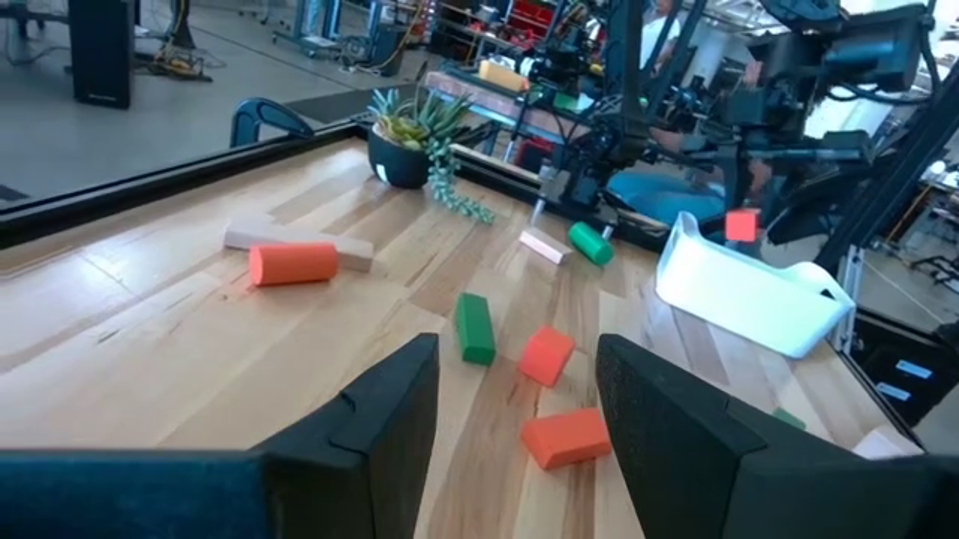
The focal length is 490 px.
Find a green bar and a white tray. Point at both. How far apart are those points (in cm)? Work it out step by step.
Green bar: pixel (588, 240), depth: about 62.7 cm
White tray: pixel (764, 301), depth: about 53.8 cm
Gap across the image: about 19.4 cm
Depth gap = 62.7 - 53.8 = 8.9 cm
Total distance = sqrt(gap across the image^2 + depth gap^2) = sqrt(19.4^2 + 8.9^2) = 21.3 cm
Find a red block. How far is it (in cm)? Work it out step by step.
Location: (550, 345)
Edge pixels: (534, 378), (558, 331)
Span in pixels = sqrt((558 - 534)^2 + (378 - 331)^2) = 53 px
True span: about 4.0 cm
Distance from the camera = focal length * true span / span in pixels = 490 * 4.0 / 53 = 37.0 cm
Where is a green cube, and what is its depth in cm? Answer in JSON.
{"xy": [474, 322], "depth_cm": 39.1}
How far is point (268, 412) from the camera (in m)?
0.272
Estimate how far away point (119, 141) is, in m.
2.511
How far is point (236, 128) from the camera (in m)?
0.629
